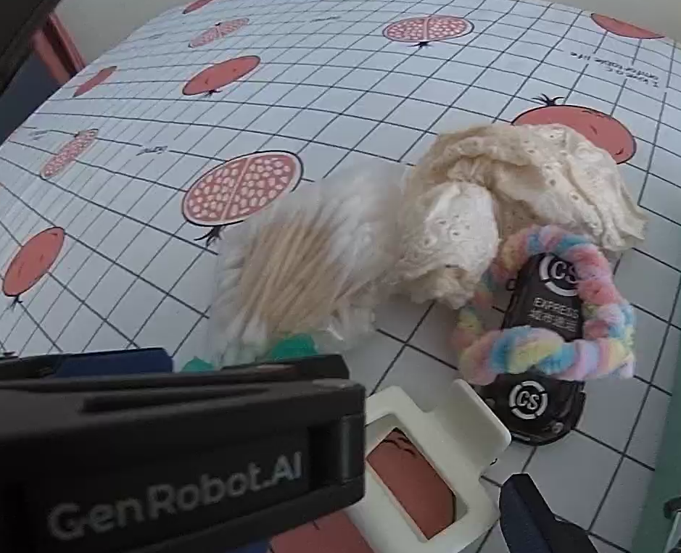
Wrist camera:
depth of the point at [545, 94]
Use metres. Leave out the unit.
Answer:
0.237
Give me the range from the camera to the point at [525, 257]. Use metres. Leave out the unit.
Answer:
0.137
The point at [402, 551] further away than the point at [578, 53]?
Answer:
No.
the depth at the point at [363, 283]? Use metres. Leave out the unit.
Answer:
0.139
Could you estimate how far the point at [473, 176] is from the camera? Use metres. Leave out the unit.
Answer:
0.155
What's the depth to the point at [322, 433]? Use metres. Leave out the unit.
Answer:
0.063
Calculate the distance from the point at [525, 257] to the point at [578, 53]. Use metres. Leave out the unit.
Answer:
0.236
